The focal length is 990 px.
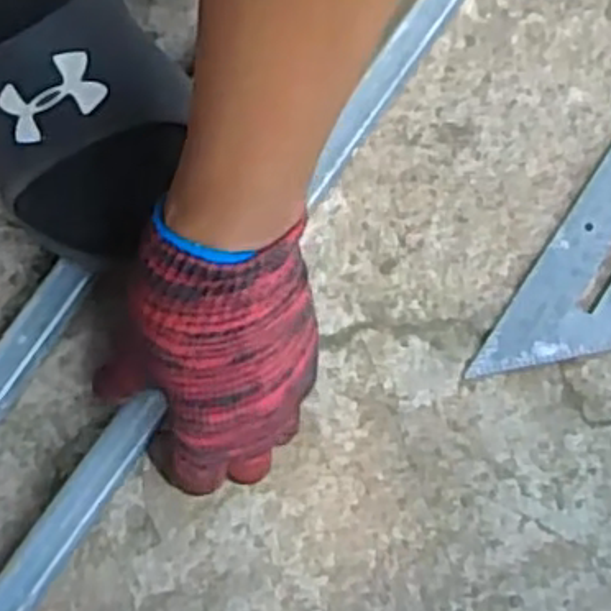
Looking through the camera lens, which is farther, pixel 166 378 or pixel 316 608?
pixel 316 608

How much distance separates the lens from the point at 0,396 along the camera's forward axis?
0.511 meters

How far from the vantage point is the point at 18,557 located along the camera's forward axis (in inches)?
19.03

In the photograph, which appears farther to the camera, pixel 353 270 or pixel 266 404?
pixel 353 270

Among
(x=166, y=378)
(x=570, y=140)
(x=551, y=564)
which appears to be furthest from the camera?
(x=570, y=140)

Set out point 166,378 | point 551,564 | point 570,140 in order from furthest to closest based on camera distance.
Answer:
1. point 570,140
2. point 551,564
3. point 166,378

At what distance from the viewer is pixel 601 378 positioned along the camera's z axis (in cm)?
50.9

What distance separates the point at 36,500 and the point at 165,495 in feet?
0.215

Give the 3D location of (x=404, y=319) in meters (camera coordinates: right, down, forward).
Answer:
(0.053, 0.007, 0.522)

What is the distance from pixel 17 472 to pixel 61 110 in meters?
0.186

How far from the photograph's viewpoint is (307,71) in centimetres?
34.1

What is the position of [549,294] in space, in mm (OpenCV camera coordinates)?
(128, -6, 515)

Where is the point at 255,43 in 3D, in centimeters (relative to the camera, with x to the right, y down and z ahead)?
(-1.7, -9.0, 33.4)

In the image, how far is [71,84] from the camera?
0.477 m

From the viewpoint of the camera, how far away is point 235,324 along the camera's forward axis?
427mm

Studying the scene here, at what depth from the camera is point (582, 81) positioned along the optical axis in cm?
54.5

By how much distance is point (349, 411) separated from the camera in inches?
20.16

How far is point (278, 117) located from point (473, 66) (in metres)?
0.230

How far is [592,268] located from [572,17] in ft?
0.495

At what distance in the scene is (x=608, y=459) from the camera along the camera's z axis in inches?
19.61

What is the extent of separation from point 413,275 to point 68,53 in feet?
0.687

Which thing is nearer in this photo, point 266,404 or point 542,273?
point 266,404

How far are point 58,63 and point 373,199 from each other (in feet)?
0.589
